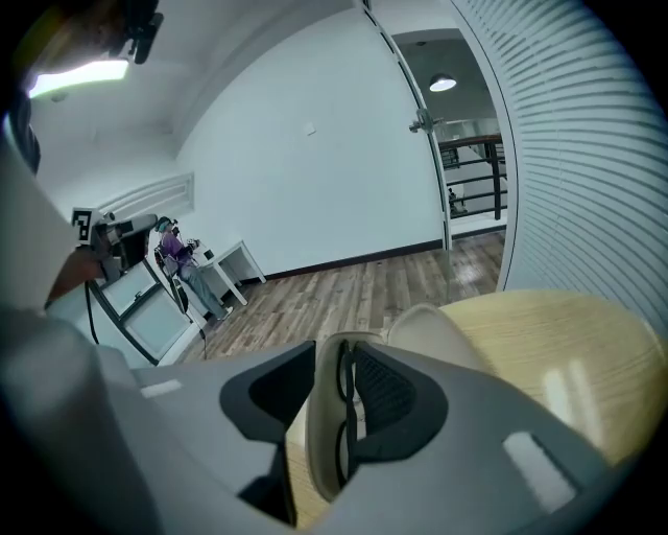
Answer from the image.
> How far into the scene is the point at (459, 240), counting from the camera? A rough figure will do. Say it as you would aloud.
One hundred thirty-six centimetres
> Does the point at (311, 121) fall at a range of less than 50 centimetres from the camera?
No
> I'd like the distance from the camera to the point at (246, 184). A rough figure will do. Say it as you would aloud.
One hundred fifty-five centimetres
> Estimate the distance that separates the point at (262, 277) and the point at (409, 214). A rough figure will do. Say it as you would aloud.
Two hundred fifteen centimetres
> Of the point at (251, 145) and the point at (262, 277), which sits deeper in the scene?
The point at (262, 277)
